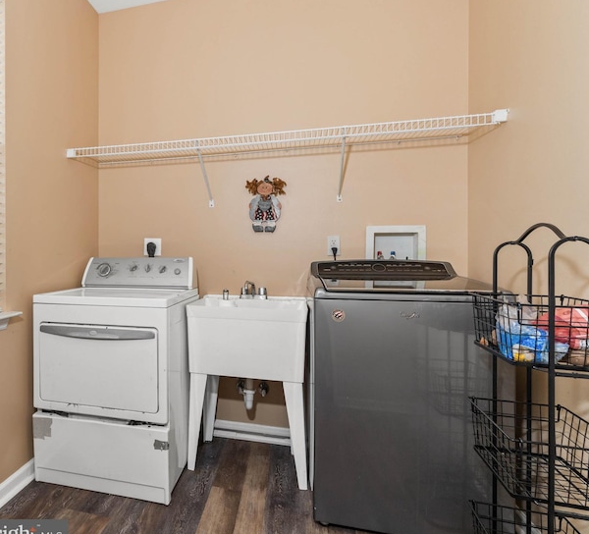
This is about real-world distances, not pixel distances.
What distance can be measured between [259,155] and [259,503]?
1857 millimetres

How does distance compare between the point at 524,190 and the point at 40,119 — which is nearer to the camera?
the point at 524,190

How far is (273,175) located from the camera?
6.11 feet

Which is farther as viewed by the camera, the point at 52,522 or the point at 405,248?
the point at 405,248

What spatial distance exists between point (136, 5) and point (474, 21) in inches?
81.8

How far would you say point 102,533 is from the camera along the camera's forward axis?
124cm

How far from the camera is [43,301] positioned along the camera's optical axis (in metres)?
1.45

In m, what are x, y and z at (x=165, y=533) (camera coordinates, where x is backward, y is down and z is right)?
(-1.25, 1.10, -0.54)

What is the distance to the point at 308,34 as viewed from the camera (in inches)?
71.1

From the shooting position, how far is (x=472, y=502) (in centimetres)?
113

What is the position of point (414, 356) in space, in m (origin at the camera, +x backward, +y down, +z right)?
(-1.18, 0.35, 0.46)

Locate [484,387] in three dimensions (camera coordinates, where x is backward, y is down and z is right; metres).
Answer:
(-1.16, 0.45, 0.72)

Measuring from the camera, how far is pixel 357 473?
48.0 inches

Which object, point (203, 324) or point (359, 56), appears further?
point (359, 56)

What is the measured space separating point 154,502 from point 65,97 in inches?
87.6

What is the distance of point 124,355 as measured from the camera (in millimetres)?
1378

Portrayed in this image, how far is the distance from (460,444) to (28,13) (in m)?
2.83

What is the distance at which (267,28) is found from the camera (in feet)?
6.06

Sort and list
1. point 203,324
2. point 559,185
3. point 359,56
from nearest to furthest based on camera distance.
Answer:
point 559,185
point 203,324
point 359,56

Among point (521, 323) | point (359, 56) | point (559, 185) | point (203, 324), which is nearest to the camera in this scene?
point (521, 323)

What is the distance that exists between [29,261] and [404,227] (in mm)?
2024

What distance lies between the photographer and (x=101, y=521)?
1.29 m

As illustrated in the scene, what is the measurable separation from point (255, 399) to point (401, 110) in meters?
1.94
